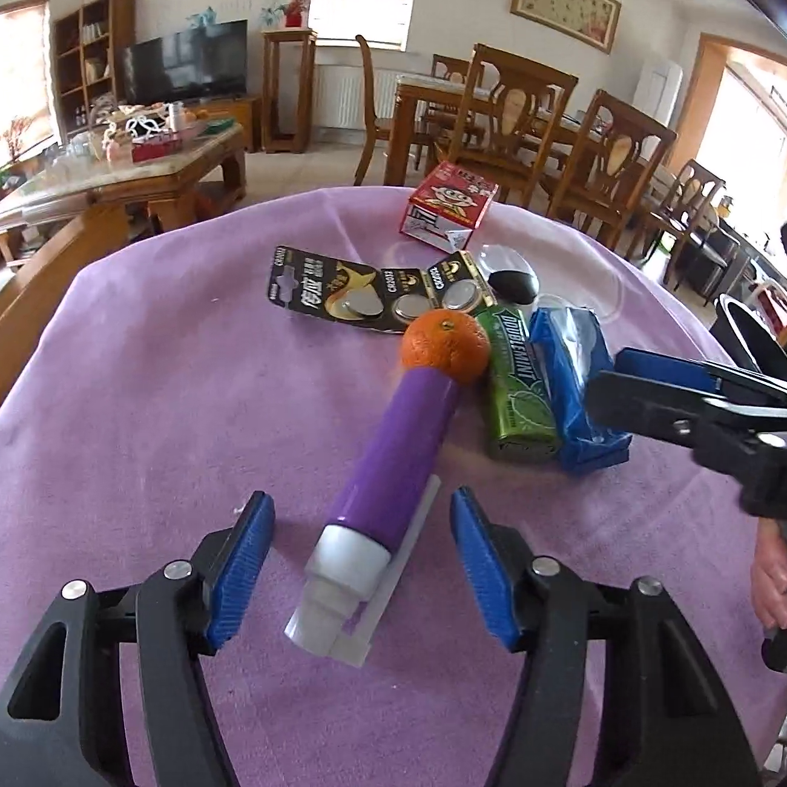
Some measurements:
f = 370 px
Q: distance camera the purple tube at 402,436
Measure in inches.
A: 4.9
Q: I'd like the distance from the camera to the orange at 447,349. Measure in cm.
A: 13.9
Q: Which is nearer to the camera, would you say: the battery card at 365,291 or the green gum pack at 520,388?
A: green gum pack
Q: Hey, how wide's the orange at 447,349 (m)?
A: 0.036
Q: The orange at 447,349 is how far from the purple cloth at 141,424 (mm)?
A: 128
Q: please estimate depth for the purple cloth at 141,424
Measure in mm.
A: 137
